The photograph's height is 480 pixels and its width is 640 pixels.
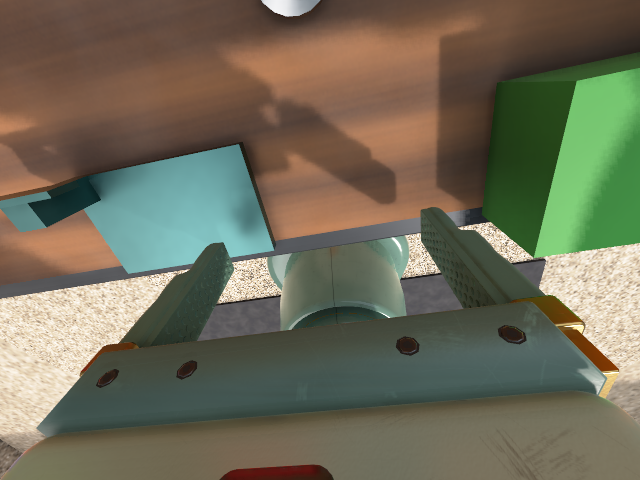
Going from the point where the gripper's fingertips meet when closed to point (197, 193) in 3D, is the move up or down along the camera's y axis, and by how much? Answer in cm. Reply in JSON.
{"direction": "up", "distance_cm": 2.9}

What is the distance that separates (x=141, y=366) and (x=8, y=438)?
3441 millimetres

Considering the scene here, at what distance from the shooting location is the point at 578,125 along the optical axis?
3.91 inches

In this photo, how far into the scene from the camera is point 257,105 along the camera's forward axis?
14.3 cm

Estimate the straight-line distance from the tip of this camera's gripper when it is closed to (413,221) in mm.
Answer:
67

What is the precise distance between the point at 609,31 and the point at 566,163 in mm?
79

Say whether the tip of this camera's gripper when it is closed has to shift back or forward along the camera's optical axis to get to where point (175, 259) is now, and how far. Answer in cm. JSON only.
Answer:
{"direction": "forward", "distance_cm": 3.2}

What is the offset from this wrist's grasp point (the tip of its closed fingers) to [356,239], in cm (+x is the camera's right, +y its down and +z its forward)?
(2.5, -0.1, 3.1)

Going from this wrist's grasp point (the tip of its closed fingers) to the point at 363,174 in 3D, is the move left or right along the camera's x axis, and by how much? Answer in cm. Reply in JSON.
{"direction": "right", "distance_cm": 2.6}

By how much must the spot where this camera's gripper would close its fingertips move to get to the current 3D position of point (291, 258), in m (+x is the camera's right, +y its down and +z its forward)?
(-0.087, 0.056, 0.657)

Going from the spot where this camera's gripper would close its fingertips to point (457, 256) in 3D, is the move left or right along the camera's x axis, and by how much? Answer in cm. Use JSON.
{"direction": "right", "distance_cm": 5.2}

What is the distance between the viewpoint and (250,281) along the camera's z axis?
1228 millimetres

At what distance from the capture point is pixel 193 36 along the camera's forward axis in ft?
0.422

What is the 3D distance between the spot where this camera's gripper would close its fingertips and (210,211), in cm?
7.3

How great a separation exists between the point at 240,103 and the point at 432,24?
10.1 cm

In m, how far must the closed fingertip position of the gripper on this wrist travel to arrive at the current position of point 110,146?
0.135

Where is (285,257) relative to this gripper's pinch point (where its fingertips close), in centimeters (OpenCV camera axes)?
(-11.0, 5.5, 69.1)

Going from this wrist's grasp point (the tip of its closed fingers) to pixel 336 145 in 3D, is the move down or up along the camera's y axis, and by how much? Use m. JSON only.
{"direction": "up", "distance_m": 0.055}

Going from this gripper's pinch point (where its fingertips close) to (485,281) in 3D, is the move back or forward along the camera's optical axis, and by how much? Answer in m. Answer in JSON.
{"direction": "back", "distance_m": 0.066}

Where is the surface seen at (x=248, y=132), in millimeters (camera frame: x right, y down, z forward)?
(-40, -61, 150)
